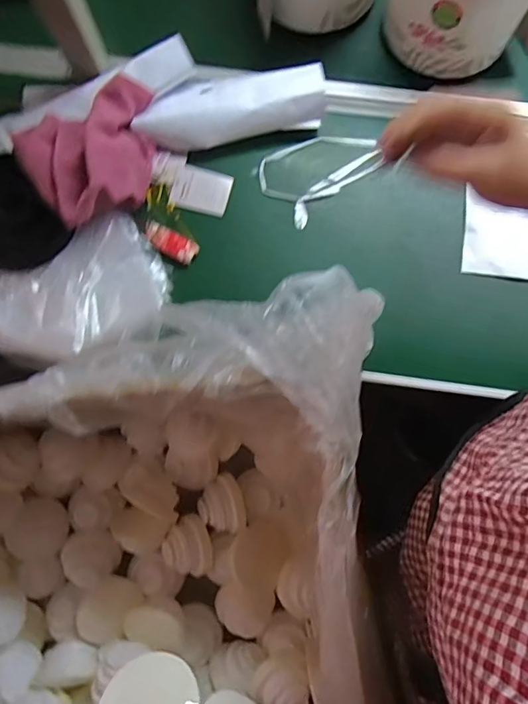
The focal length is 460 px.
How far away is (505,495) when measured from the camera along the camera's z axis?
0.268 metres

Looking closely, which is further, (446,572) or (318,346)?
(318,346)

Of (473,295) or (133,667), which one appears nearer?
(133,667)

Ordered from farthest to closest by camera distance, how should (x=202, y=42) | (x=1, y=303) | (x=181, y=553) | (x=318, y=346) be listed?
(x=202, y=42) > (x=181, y=553) > (x=1, y=303) > (x=318, y=346)

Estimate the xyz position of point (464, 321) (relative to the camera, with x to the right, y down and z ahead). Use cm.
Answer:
(24.2, -3.7, 54.9)

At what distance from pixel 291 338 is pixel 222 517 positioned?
1.212 ft

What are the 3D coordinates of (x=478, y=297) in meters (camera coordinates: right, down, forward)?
(0.258, -0.065, 0.548)

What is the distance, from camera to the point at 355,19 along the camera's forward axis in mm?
597

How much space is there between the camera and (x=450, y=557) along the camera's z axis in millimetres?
312

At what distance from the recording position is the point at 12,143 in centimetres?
55.2

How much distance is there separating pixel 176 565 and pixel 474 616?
50.0 cm

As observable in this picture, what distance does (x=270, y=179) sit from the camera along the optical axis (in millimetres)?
577

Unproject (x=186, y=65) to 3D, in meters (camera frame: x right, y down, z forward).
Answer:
(-0.096, -0.351, 0.559)

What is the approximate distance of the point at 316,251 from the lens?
56.2cm

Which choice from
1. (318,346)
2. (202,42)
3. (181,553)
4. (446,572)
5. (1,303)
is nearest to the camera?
(446,572)

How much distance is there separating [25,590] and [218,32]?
2.970 feet

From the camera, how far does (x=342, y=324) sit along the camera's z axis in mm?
421

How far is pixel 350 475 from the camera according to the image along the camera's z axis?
414 millimetres

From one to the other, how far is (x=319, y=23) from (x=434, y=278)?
358 millimetres

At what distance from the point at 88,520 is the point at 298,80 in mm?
674

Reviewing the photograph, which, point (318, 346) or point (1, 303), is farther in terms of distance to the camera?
point (1, 303)

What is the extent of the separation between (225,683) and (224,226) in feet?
1.957

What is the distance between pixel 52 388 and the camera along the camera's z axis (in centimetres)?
44.1
